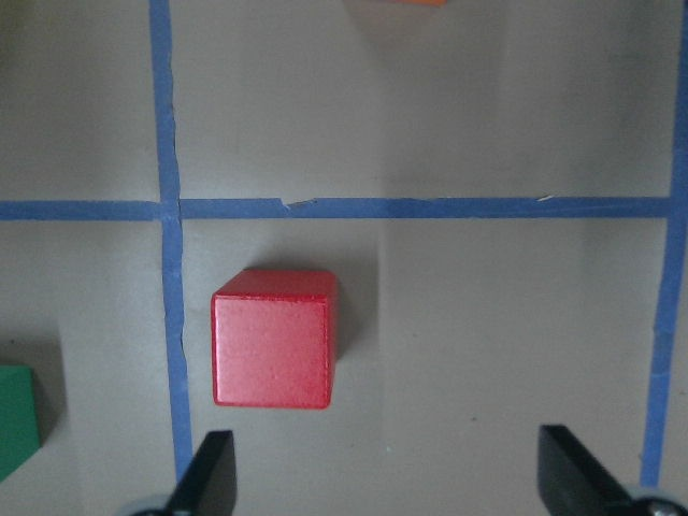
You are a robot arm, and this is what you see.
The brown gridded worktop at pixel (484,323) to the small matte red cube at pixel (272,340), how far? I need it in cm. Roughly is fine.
10 cm
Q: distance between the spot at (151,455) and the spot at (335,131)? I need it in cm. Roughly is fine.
18 cm
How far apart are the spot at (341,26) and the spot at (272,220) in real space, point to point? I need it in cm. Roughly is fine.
9 cm
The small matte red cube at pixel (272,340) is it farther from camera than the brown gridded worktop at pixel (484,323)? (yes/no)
no
